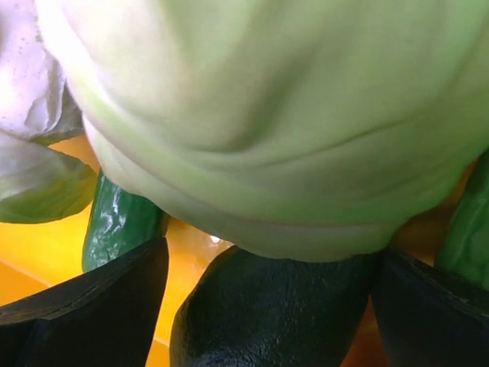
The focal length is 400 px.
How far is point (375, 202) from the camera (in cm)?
8.6
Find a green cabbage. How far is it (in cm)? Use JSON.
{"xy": [305, 60], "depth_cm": 6.6}
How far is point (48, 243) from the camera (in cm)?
21.6
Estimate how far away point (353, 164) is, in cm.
7.5
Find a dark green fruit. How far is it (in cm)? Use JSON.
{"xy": [269, 313], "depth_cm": 11.0}
